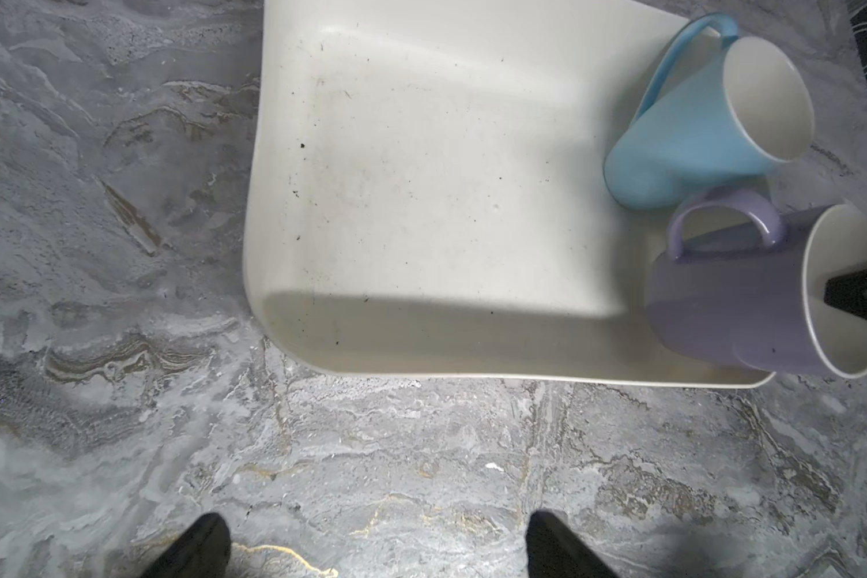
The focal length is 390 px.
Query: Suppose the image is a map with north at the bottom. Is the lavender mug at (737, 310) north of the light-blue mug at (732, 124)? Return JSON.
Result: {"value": "yes"}
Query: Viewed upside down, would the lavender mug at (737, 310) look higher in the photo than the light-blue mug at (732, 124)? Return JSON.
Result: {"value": "yes"}
